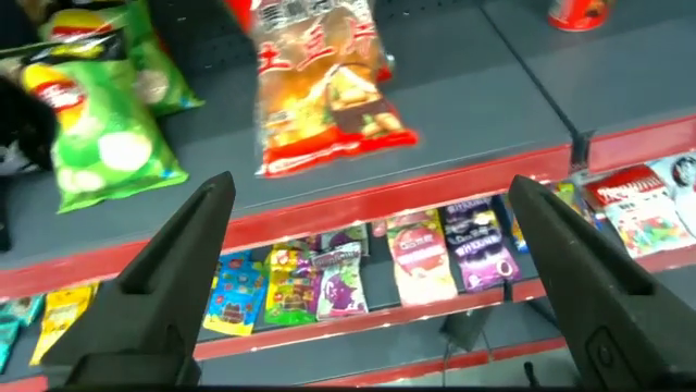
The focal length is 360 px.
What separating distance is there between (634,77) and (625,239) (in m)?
0.425

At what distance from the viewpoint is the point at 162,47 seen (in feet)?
1.681

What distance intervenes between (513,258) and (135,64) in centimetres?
72.3

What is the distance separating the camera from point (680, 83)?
1.242ft

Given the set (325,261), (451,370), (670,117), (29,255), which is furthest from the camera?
(451,370)

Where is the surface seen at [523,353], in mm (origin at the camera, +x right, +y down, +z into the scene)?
(488, 422, 997)

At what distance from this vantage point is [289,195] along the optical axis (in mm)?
399

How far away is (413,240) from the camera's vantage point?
74.7cm

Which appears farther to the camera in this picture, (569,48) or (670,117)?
(569,48)

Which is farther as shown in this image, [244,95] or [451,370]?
[451,370]

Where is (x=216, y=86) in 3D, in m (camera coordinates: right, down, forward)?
(-0.202, -0.176, 0.541)

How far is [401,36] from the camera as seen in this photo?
0.527 meters

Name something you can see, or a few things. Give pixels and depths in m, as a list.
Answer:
- red snack bag (325,88): 0.382 m

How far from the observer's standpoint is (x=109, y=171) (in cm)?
43.1

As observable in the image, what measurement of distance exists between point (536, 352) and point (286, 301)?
0.737 meters

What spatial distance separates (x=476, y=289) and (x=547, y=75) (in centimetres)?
42.1

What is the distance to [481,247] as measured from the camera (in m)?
0.730

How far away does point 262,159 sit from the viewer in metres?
0.427
